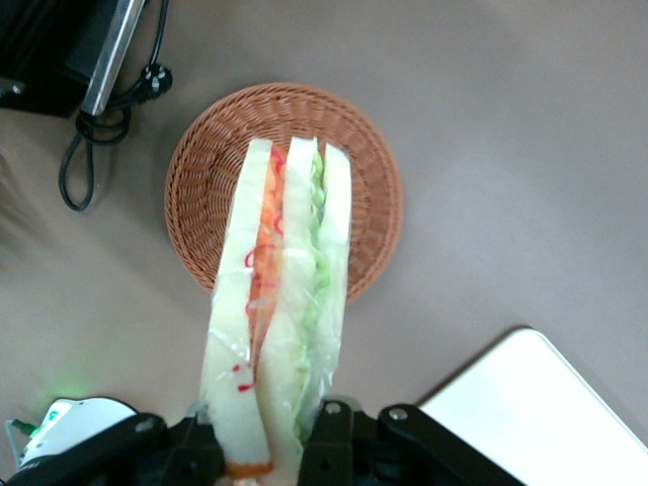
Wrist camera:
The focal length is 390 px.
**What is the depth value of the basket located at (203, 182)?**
518 mm.

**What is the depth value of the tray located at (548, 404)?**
594 mm.

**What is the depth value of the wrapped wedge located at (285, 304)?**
123 mm.

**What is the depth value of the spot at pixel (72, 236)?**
554 mm.

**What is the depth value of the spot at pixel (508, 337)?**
572 mm.

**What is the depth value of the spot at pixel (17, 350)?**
594 mm.

